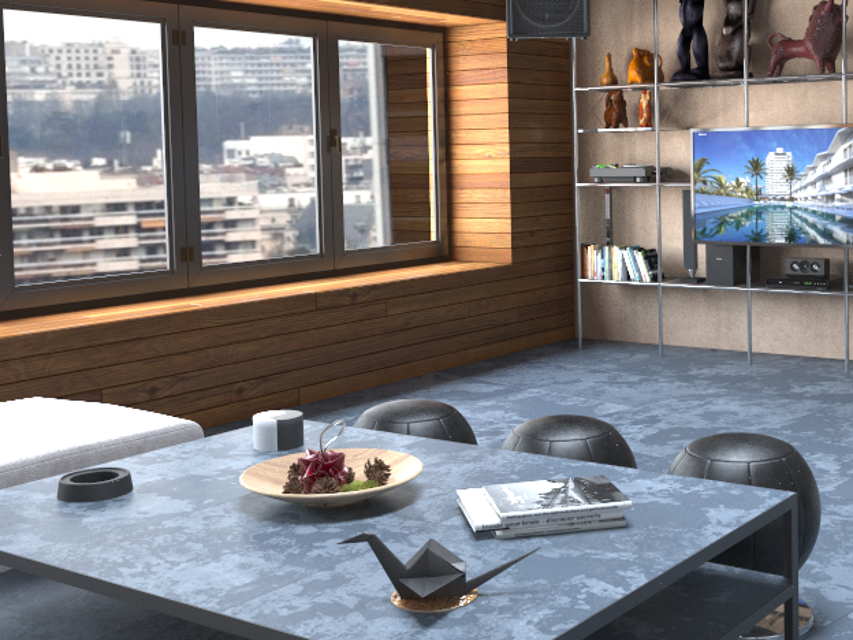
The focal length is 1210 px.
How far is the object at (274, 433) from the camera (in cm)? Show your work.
Opposite edges: (253, 430), (303, 430)
Actual size: about 13.1 cm
Size in the image = 303 - 253 = 50 px
Distance = focal length * actual size / size in the image = 1210 * 13.1 / 50 = 317.0 cm
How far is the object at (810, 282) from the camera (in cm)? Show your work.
Opposite edges: (766, 282), (844, 284)
Actual size: about 43.1 cm
Size in the image = sqrt((844 - 766)^2 + (284 - 282)^2) = 78 px
Distance = focal length * actual size / size in the image = 1210 * 43.1 / 78 = 668.6 cm
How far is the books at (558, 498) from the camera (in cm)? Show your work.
Opposite edges: (495, 506), (625, 495)
Actual size: about 26.8 cm
Size in the image = sqrt((625 - 495)^2 + (506 - 495)^2) = 130 px
Distance = focal length * actual size / size in the image = 1210 * 26.8 / 130 = 249.4 cm
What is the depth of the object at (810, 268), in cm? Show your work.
Opposite edges: (786, 268), (830, 269)
Actual size: about 24.1 cm
Size in the image = sqrt((830 - 786)^2 + (269 - 268)^2) = 44 px
Distance = focal length * actual size / size in the image = 1210 * 24.1 / 44 = 662.8 cm
